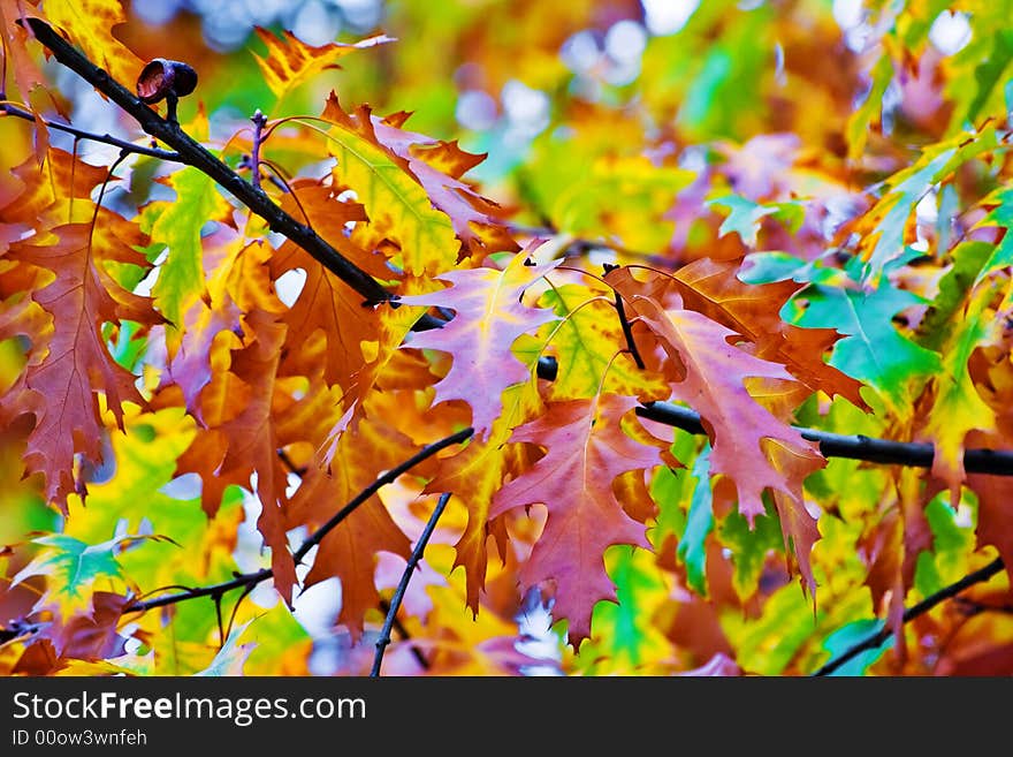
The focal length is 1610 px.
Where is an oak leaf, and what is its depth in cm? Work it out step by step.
Position in the image: (736, 411)
Endpoints: (627, 269), (814, 587)
Apparent size = sqrt((814 - 627)^2 + (587 - 269)^2) = 369 px
Physical size: about 17.2 cm
Distance = focal length * physical size / apparent size = 1610 * 17.2 / 369 = 75.0 cm
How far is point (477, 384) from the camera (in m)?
0.722
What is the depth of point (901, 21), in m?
1.128
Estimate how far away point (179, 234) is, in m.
0.875
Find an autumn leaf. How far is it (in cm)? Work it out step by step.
Position in the image: (577, 500)
Endpoints: (574, 648), (586, 401)
Apparent size = sqrt((586 - 574)^2 + (648 - 401)^2) = 247 px
Physical size: about 11.5 cm
Distance = focal length * physical size / apparent size = 1610 * 11.5 / 247 = 75.0 cm
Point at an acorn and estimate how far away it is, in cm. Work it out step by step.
Position in the image: (166, 83)
Endpoints: (137, 86), (196, 78)
Apparent size = sqrt((196 - 137)^2 + (86 - 78)^2) = 60 px
Physical size: about 2.8 cm
Distance = focal length * physical size / apparent size = 1610 * 2.8 / 60 = 75.1 cm
